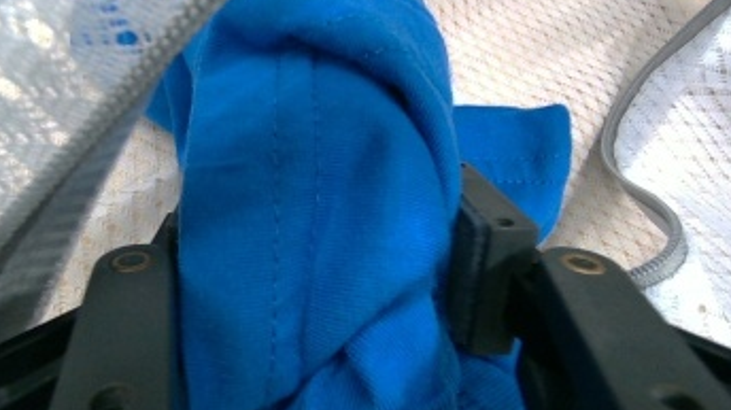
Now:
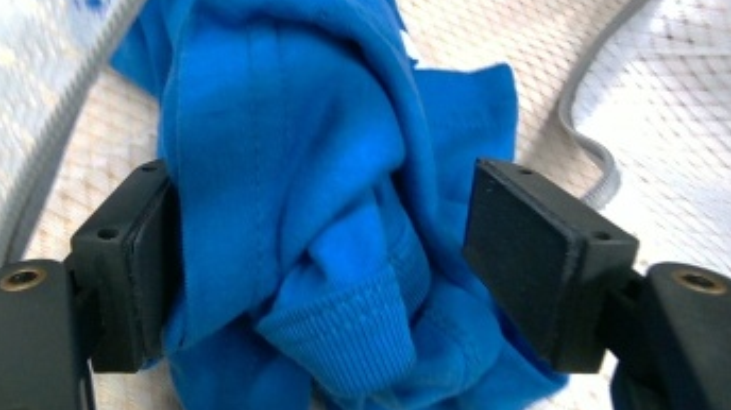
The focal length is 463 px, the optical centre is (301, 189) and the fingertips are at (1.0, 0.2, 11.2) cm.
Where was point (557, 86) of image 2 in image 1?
[597, 121]
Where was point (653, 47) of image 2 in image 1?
[703, 81]
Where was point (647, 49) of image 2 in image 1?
[696, 83]
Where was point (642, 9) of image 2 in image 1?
[694, 40]
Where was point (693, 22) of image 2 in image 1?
out of view
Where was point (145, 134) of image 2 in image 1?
[172, 168]
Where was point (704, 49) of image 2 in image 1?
out of view
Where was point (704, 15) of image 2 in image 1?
out of view
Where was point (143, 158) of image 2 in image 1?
[170, 196]
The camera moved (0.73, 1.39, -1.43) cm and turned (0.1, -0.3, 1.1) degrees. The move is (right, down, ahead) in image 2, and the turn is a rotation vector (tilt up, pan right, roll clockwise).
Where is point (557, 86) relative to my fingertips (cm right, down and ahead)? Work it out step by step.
Match in image 1: (597, 121)
Lens distortion: small
With the camera's turn undone = (597, 121) rotated by (-0.1, 0.3, -1.1) degrees = (599, 116)
Disparity in x = 599 - 557 = 42 px
Pixels from centre = 599 - 301 = 298 px
Depth = (focal length * move right - pixels from centre * move ahead) / disparity = (463 * 0.73 - 298 * (-1.43)) / 42 = (337.99 - (-426.14)) / 42 = 764.13 / 42 = 18.2 cm
Right of the camera = (x - centre x) * depth / focal length = (557 - 301) * 18.2 / 463 = 10.1 cm
Down from the camera = (y - centre y) * depth / focal length = (86 - 189) * 18.2 / 463 = -4.0 cm
From the fingertips = (right, down, depth) - fingertips = (10.1, -4.0, 18.2) - (1.0, 0.2, 11.2) = (9.1, -4.2, 7.0) cm
If I closed now, would that point be between the fingertips? no
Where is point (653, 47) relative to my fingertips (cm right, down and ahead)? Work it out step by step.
Match in image 1: (703, 81)
Lens distortion: small
With the camera's turn undone = (703, 81) rotated by (-0.1, 0.3, -1.1) degrees = (705, 74)
Disparity in x = 705 - 653 = 52 px
Pixels from centre = 705 - 301 = 404 px
Depth = (focal length * move right - pixels from centre * move ahead) / disparity = (463 * 0.73 - 404 * (-1.43)) / 52 = (337.99 - (-577.72)) / 52 = 915.71 / 52 = 17.6 cm
Right of the camera ~ 13.5 cm
Down from the camera ~ -5.5 cm
From the fingertips = (right, down, depth) - fingertips = (13.5, -5.5, 17.6) - (1.0, 0.2, 11.2) = (12.5, -5.7, 6.4) cm
If I closed now, would that point be between the fingertips? no
